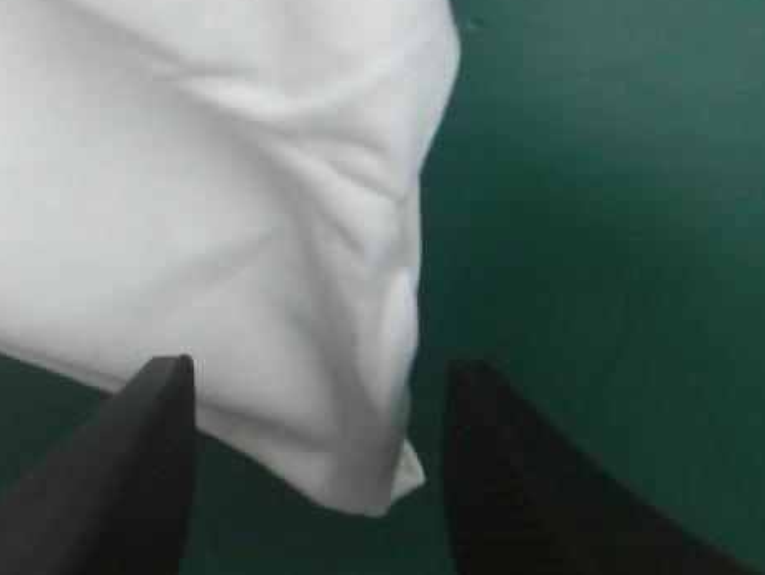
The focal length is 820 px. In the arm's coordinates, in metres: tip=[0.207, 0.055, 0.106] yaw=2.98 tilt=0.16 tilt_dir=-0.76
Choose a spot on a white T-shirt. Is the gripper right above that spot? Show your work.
White T-shirt: pixel (115, 91)
Going straight down, the gripper lands at: (331, 361)
Gap right in the image ≈ -0.038 m
Gap up in the image ≈ 0.043 m
Image right, in the arm's axes = (cos(yaw), sin(yaw)) = (cos(2.98), sin(2.98)) = (-0.987, 0.161)
Image up, in the arm's axes = (-sin(yaw), cos(yaw)) = (-0.161, -0.987)
Move = gap right × image right + gap up × image up = -0.038 × (-0.987, 0.161) + 0.043 × (-0.161, -0.987) = (0.031, -0.049) m
Goal = tip + move = (0.207, 0.055) + (0.031, -0.049) = (0.238, 0.006) m
Length of the move = √(0.031² + (-0.049)²) = 0.058 m
Lined up (within 0.02 m)? 0.058 ≥ 0.02, so no
